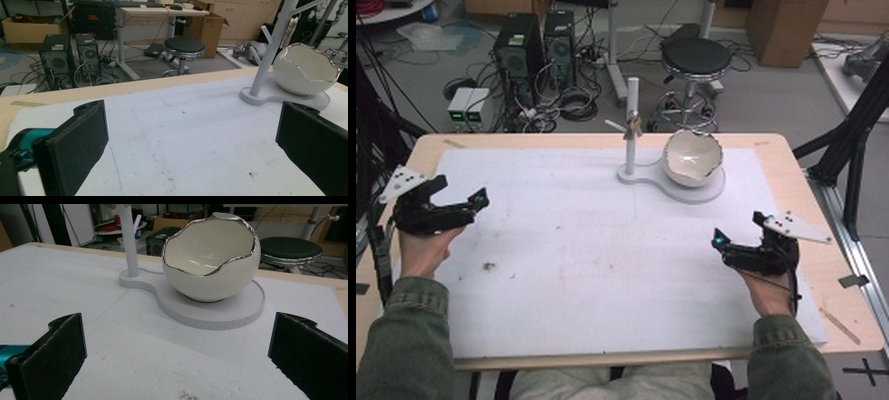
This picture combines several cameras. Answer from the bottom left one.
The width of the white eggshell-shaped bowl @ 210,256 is 12.3 centimeters.
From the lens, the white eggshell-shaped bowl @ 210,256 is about 31.2 centimeters away.
